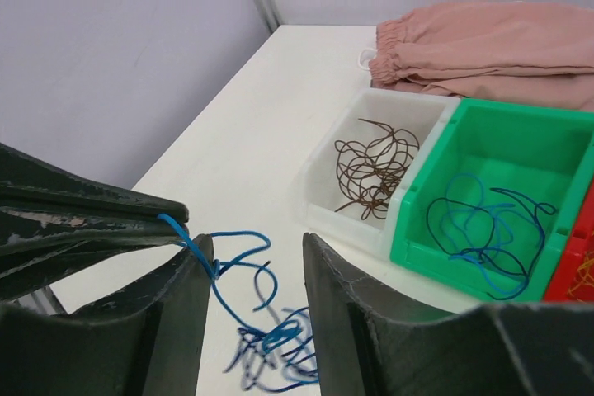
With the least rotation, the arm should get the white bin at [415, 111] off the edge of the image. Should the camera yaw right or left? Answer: left
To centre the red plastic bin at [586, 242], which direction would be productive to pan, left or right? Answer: right
